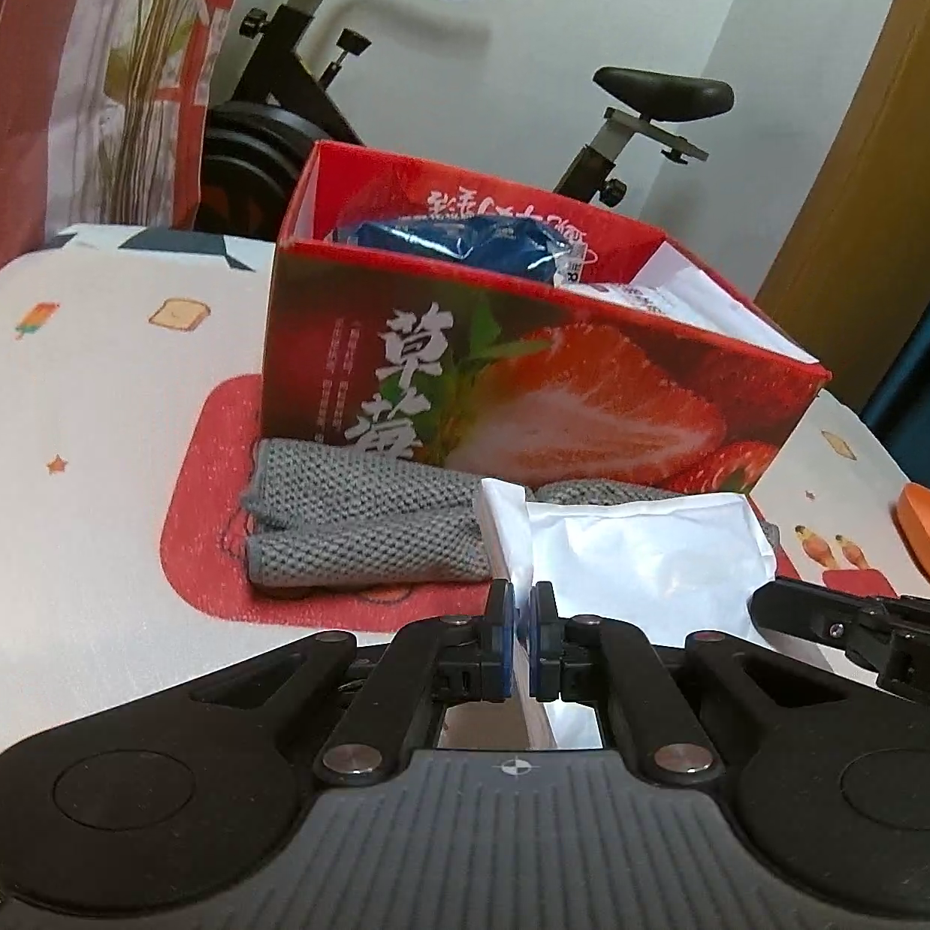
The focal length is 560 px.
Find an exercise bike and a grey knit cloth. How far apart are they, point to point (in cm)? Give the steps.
Exercise bike: pixel (258, 141), depth ≈ 73.8 cm
Grey knit cloth: pixel (338, 517), depth ≈ 22.9 cm
Difference across the image ≈ 64.5 cm
Depth difference = 73.8 - 22.9 = 50.9 cm
Total distance = √(difference across the image² + depth difference²) = √(64.5² + 50.9²) = 82.2 cm
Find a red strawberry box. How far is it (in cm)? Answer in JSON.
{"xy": [397, 354], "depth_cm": 22.3}
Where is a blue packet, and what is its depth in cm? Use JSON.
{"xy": [513, 246], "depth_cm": 31.3}
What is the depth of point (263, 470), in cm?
21.3
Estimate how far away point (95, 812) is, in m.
0.04
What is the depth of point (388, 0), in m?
0.83
